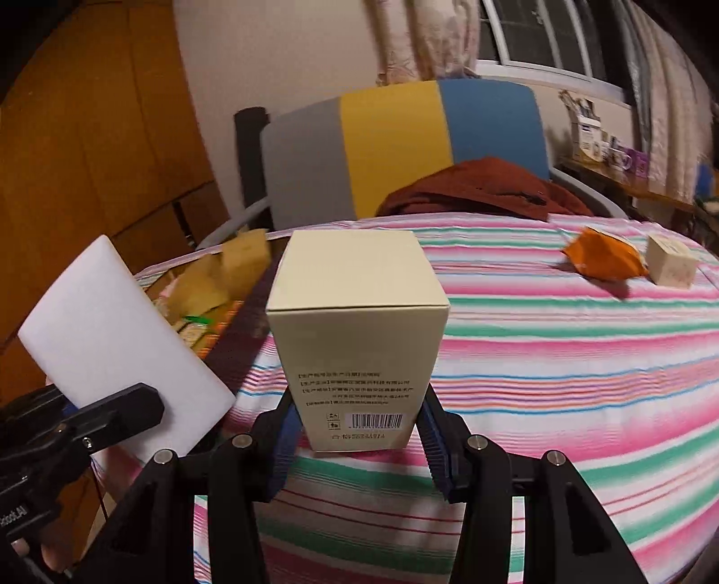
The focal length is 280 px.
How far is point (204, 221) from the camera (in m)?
1.25
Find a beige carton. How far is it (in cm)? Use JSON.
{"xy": [358, 307], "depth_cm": 7.0}
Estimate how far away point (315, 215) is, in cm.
102.7
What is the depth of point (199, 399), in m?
0.14
